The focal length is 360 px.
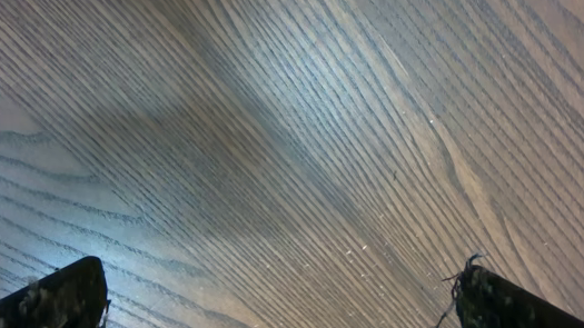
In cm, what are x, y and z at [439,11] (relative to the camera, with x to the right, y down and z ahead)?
(8.4, -8.6, 20.2)

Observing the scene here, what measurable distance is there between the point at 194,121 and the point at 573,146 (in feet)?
0.81

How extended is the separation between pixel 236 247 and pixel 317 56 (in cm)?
11.8

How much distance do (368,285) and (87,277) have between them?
18.8 cm

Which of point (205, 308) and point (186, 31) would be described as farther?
point (205, 308)

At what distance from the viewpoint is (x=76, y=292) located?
0.08 meters

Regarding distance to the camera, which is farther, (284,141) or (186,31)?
(284,141)

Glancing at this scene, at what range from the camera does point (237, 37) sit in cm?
18.4

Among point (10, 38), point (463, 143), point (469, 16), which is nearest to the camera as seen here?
point (10, 38)

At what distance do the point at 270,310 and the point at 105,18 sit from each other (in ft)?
0.62

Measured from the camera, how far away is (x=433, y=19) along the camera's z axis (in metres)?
0.20

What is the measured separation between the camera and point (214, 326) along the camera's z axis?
0.22 meters

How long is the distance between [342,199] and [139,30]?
143 mm

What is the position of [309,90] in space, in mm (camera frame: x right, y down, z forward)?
(10, -40, 198)

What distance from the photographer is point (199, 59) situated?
0.18 meters

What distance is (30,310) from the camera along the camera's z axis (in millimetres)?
68

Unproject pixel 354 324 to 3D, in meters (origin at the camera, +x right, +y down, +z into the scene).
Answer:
(0.041, 0.107, 0.244)

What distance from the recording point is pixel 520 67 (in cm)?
22.1

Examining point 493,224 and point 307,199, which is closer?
point 307,199

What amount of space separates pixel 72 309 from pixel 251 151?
128mm

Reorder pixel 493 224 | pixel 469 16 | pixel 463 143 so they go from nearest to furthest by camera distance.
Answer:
pixel 469 16 → pixel 463 143 → pixel 493 224

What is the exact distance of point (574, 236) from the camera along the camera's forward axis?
0.868 ft

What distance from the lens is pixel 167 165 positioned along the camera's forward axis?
0.634ft
